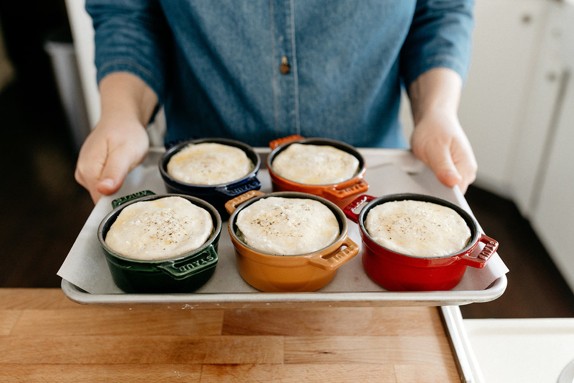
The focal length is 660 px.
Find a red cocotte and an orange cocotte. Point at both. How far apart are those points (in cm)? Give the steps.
Red cocotte: pixel (415, 266), depth ≈ 55.3 cm
Orange cocotte: pixel (289, 266), depth ≈ 55.5 cm
Difference in the image plane ≈ 10.6 cm
Depth difference = 55.5 − 55.3 = 0.2 cm
Distance = √(difference in the image plane² + depth difference²) = √(10.6² + 0.2²) = 10.6 cm
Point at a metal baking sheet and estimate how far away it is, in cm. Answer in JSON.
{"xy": [227, 275], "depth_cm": 60.1}
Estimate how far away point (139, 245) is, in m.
0.578
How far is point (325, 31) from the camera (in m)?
0.751
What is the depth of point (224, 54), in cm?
75.9
